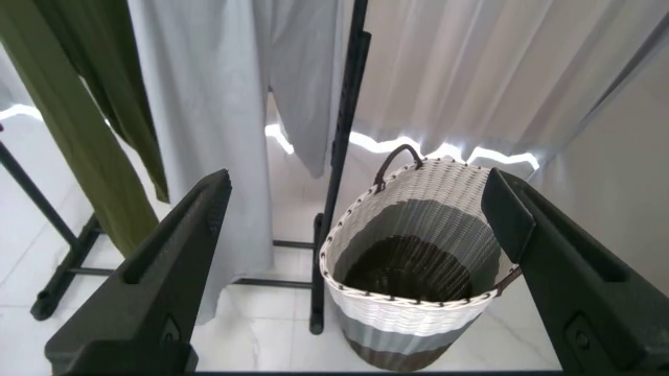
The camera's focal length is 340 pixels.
**Question:** Tell me the distance from the camera to pixel (620,118). In centimeters, please. Leave out the unit.
**Answer:** 117.1

**Question:** Camera distance of pixel (525,302)? In centimeters, please. Leave out the unit.
**Answer:** 110.2

**Question:** Distance from camera to pixel (360,144): does it exceed 200 cm?
**Answer:** no

